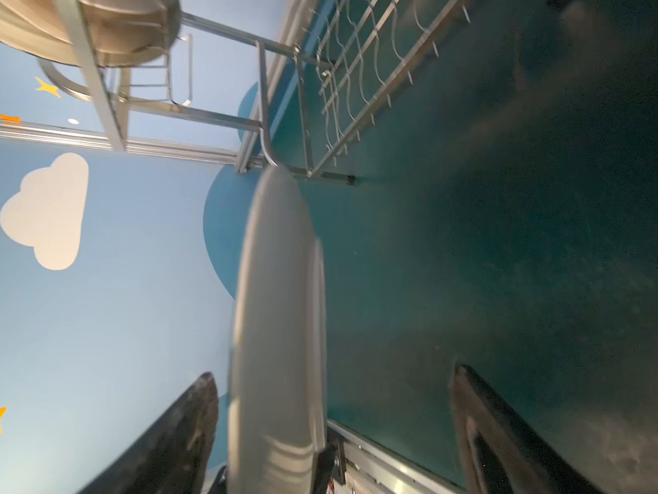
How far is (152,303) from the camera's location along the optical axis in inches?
31.03

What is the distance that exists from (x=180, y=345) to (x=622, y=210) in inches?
35.94

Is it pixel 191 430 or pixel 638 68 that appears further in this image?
pixel 638 68

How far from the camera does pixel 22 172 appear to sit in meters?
0.71

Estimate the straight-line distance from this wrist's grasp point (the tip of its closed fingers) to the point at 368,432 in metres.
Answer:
0.42

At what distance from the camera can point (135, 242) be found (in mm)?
799

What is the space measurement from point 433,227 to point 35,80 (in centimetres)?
91.2

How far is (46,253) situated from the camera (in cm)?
70.5

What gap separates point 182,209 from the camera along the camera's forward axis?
87.8cm

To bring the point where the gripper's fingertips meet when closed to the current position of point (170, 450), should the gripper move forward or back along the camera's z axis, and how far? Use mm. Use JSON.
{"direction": "back", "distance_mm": 27}

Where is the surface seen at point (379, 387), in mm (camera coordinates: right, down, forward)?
(74, 190, 421)

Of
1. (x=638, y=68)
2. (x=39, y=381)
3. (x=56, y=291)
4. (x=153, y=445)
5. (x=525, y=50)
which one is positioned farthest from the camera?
(x=56, y=291)

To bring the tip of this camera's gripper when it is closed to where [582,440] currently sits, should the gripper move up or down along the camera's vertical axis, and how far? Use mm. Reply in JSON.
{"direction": "down", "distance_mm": 87}

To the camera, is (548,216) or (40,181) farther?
(40,181)

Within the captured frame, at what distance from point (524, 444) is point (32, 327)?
0.97m

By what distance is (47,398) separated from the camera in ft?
2.15

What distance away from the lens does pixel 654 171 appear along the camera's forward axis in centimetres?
16.9

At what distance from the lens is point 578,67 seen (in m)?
0.20

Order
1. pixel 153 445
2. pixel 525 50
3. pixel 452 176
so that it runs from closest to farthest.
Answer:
pixel 153 445, pixel 525 50, pixel 452 176

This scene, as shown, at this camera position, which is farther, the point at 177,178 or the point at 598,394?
the point at 177,178

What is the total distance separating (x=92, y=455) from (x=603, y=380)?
95.3cm

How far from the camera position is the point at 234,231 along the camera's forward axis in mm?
929

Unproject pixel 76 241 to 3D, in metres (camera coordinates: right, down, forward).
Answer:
(-0.680, -0.017, 0.738)

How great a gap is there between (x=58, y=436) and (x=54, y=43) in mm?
809

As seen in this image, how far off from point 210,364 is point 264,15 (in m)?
0.84

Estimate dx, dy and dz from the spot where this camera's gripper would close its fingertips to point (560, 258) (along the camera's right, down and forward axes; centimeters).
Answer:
(17.9, -3.5, 11.7)

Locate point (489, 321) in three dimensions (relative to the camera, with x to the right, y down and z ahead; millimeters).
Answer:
(151, 65, 268)
